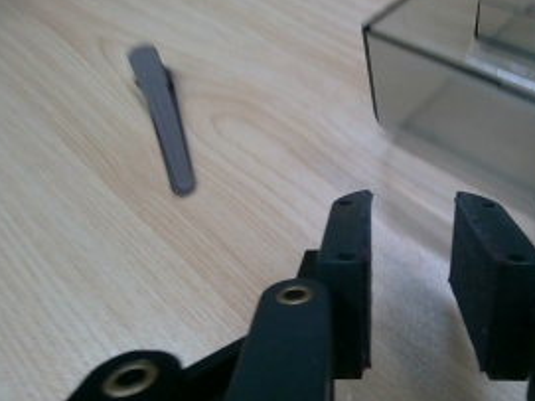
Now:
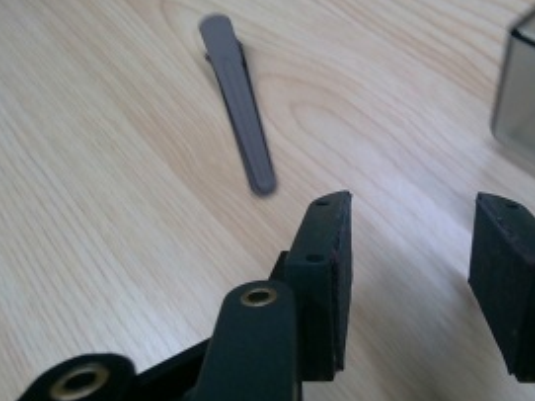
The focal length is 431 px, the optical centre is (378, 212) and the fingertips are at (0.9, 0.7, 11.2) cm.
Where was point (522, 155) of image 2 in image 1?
[413, 142]
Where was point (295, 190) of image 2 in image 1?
[212, 189]
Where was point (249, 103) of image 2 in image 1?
[173, 118]
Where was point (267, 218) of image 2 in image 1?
[187, 214]
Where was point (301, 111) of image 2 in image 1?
[220, 122]
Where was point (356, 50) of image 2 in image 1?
[272, 68]
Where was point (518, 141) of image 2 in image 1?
[409, 131]
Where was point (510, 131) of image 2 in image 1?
[400, 123]
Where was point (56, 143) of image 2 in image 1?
out of view
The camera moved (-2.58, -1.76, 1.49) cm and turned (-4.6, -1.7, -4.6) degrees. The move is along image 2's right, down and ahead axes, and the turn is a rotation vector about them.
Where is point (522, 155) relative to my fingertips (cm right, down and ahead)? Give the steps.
Same point in image 1: (413, 142)
Lens distortion: small
With the camera's turn undone = (413, 142) rotated by (4.6, 1.7, 4.6) degrees = (434, 109)
Shift in x = 434 - 522 = -88 px
Pixels from centre = 434 - 378 = 56 px
Depth = (focal length * move right - pixels from centre * move ahead) / shift = (431 * (-2.58) - 56 * 1.49) / (-88) = (-1111.98 - 83.44) / (-88) = -1195.42 / (-88) = 13.6 cm
Right of the camera = (x - centre x) * depth / focal length = (522 - 378) * 13.6 / 431 = 4.5 cm
Down from the camera = (y - centre y) * depth / focal length = (155 - 212) * 13.6 / 431 = -1.8 cm
From the fingertips = (right, down, depth) - fingertips = (4.5, -1.8, 13.6) - (0.9, 0.7, 11.2) = (3.6, -2.5, 2.4) cm
Is that point where the fingertips would close? no
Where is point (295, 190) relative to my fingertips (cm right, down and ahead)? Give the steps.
Same point in image 1: (212, 189)
Lens distortion: small
With the camera's turn undone = (212, 189) rotated by (4.6, 1.7, 4.6) degrees = (229, 142)
Shift in x = 229 - 295 = -66 px
Pixels from centre = 229 - 378 = -149 px
Depth = (focal length * move right - pixels from centre * move ahead) / shift = (431 * (-2.58) - (-149) * 1.49) / (-66) = (-1111.98 - (-222.01)) / (-66) = -889.97 / (-66) = 13.5 cm
Right of the camera = (x - centre x) * depth / focal length = (295 - 378) * 13.5 / 431 = -2.6 cm
Down from the camera = (y - centre y) * depth / focal length = (190 - 212) * 13.5 / 431 = -0.7 cm
From the fingertips = (right, down, depth) - fingertips = (-2.6, -0.7, 13.5) - (0.9, 0.7, 11.2) = (-3.5, -1.4, 2.3) cm
Is that point where the fingertips would close? no
